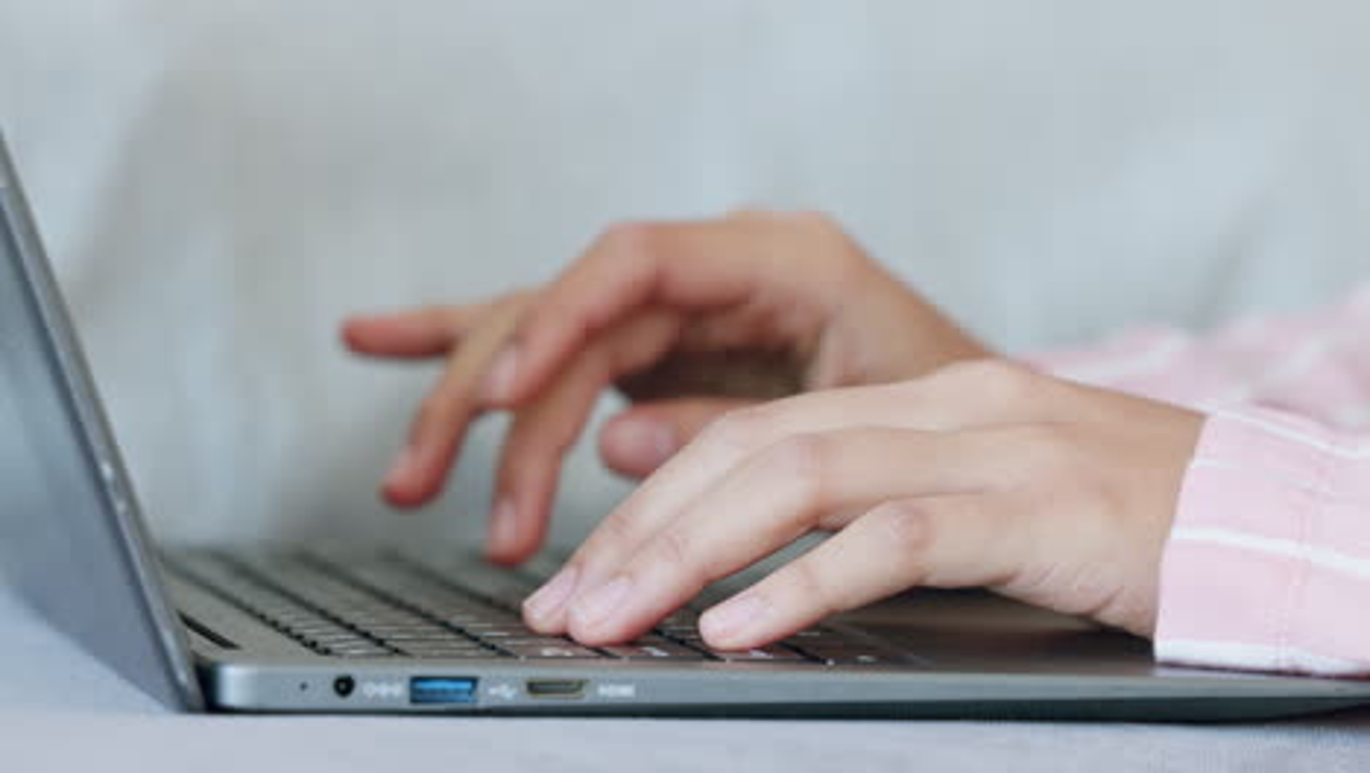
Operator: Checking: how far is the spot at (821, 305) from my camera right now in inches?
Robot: 33.0
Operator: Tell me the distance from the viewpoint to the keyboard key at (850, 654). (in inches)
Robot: 23.7
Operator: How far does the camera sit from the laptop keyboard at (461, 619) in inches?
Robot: 25.3
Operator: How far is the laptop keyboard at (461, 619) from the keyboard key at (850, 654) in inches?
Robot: 3.3
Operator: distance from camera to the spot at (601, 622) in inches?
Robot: 23.8
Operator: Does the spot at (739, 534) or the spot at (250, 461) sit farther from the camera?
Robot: spot at (250, 461)
